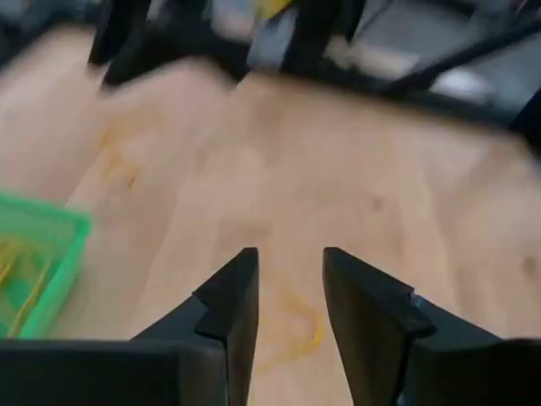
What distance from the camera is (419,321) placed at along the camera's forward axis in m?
0.064

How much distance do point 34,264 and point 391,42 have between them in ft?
2.375

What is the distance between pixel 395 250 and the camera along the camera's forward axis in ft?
1.222

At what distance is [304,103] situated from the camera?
516 mm

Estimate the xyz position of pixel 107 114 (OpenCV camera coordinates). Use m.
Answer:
(-0.188, -0.102, 0.413)

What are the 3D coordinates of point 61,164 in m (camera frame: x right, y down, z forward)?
(-0.206, -0.038, 0.351)

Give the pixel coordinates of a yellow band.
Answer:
(315,338)

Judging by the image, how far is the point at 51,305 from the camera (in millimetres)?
225

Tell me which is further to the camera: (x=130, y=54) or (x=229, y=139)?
(x=229, y=139)

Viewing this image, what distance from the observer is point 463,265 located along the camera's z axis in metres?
0.380

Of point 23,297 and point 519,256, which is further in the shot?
point 519,256

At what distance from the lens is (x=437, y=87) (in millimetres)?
603

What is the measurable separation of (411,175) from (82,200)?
0.374m

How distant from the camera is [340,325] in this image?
90mm

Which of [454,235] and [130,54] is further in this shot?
[454,235]

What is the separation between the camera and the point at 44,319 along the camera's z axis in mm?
223

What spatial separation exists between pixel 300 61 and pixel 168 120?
0.230 meters

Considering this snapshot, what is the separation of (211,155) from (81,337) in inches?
8.85
